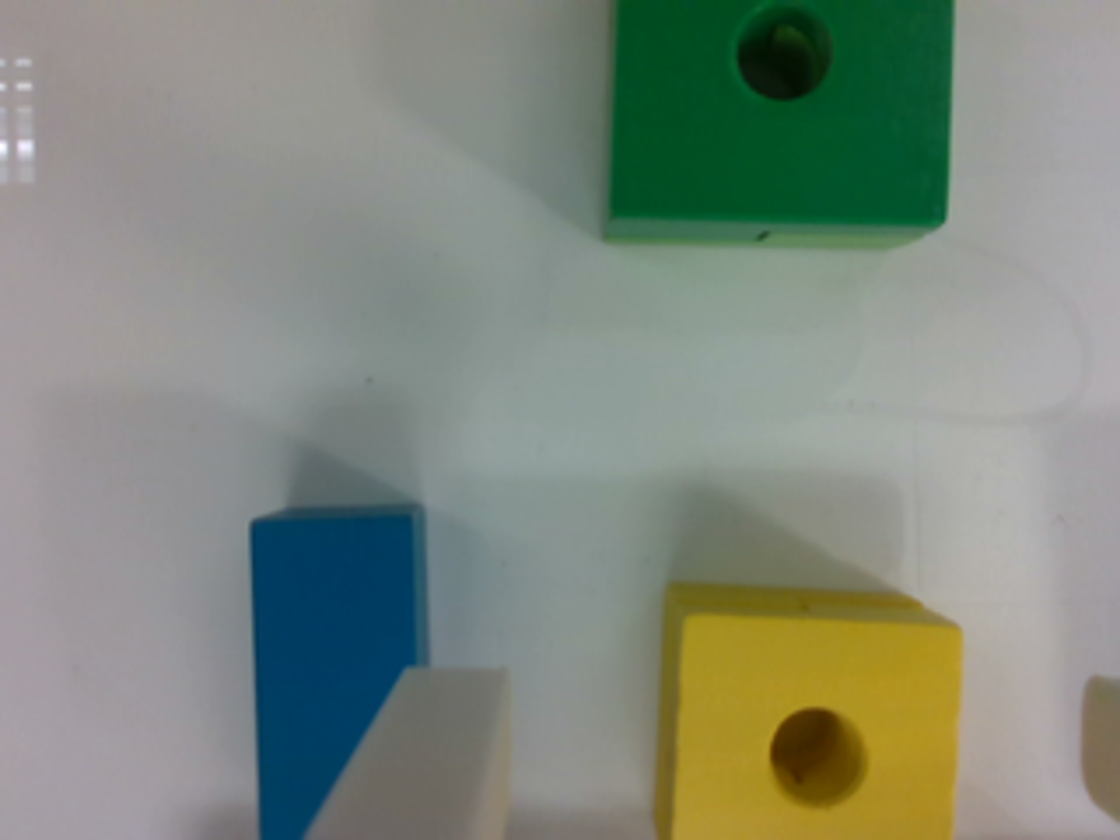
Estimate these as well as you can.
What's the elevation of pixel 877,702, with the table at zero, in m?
0.031 metres
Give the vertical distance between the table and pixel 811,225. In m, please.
0.027 metres
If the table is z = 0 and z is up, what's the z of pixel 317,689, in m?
0.029 metres
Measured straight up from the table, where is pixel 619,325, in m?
0.000 metres
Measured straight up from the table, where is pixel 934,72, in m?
0.029 metres
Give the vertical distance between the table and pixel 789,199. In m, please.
0.029 metres
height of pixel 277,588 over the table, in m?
0.029 metres
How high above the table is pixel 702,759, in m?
0.031 metres
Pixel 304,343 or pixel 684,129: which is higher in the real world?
pixel 684,129
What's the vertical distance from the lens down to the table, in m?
0.220 metres
